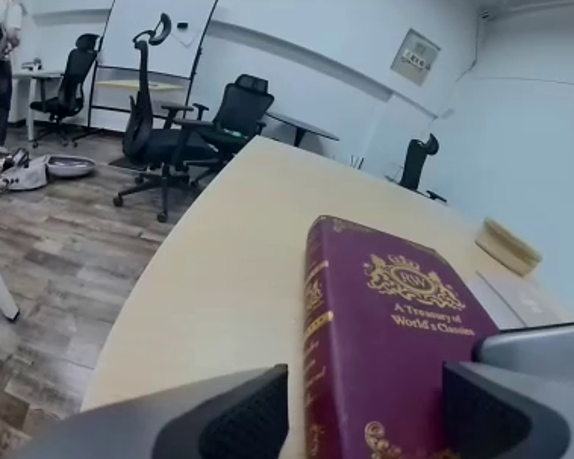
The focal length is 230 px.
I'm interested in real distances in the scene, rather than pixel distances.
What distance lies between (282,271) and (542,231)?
6.203 feet

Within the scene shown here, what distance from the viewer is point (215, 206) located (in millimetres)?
285

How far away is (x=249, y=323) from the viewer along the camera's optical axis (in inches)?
6.08

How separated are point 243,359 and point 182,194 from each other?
196.9 cm

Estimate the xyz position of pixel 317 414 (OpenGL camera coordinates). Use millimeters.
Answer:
(7, -77, -79)

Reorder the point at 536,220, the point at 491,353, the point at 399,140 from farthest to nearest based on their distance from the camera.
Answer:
the point at 399,140
the point at 536,220
the point at 491,353

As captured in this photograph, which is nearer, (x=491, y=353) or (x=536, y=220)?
(x=491, y=353)

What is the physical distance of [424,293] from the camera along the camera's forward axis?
0.150m

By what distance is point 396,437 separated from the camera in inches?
2.39

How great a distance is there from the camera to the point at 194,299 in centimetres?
16.2

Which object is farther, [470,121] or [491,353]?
[470,121]

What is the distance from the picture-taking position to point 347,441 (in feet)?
0.197

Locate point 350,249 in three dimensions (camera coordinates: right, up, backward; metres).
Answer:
(0.052, -0.016, -0.183)

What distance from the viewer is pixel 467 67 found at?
1.913 metres

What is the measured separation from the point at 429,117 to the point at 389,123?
53.1 centimetres

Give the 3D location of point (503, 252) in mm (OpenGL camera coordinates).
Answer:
(562, -49, -420)

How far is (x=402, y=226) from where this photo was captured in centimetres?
41.7

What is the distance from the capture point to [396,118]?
240.2cm

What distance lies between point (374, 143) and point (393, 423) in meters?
2.922

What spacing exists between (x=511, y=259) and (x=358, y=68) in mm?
2542

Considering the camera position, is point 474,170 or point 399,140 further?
point 399,140

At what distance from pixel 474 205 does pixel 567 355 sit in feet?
7.336

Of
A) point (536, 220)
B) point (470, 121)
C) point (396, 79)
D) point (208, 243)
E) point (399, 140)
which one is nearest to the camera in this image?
point (208, 243)
